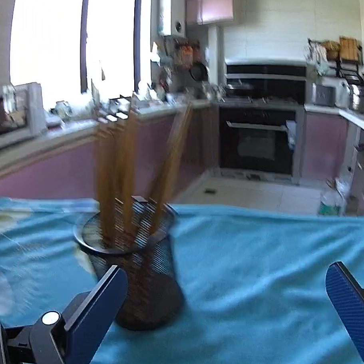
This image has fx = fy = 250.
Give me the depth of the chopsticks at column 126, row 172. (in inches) about 9.4 inches
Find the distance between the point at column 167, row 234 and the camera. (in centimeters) about 18.5 centimeters
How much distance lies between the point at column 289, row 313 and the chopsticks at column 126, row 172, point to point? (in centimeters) about 21.2 centimeters
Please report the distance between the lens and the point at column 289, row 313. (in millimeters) about 196 millimeters
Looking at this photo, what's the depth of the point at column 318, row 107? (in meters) about 1.905 meters
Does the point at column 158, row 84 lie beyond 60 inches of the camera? yes
